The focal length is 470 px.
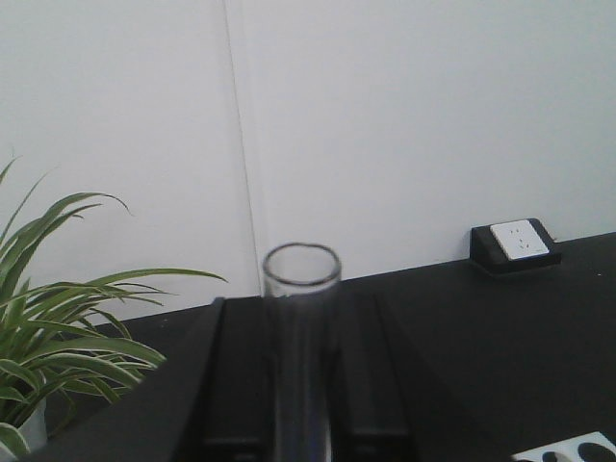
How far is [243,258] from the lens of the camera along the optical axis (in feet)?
2.97

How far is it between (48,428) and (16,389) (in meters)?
0.22

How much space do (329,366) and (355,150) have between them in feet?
2.67

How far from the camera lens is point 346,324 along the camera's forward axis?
9.8cm

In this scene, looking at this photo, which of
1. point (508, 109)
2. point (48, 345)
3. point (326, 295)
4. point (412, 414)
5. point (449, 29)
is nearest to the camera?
point (412, 414)

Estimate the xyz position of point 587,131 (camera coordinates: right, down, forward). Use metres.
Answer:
(0.596, -0.168, 0.985)

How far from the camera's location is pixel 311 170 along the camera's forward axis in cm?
88.3

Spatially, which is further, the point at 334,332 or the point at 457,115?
the point at 457,115

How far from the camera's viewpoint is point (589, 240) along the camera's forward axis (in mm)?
1048

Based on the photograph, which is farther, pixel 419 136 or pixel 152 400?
pixel 419 136

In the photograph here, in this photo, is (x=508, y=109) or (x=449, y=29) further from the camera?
(x=508, y=109)

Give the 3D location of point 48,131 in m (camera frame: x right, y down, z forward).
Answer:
(-0.399, -0.131, 0.766)

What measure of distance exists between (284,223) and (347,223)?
0.13 metres

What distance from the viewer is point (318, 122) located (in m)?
0.86

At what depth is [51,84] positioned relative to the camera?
2.449ft

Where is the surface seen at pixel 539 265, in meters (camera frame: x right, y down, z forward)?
(0.475, 0.103, 0.942)

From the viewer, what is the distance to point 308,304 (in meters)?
0.09

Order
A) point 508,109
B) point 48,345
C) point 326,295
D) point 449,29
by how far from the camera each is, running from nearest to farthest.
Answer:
point 326,295 < point 48,345 < point 449,29 < point 508,109

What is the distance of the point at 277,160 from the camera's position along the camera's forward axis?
34.00 inches

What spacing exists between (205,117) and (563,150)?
726 millimetres

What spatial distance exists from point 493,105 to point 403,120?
0.605 ft

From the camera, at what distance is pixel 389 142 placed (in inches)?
35.45

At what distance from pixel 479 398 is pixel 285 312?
0.62m
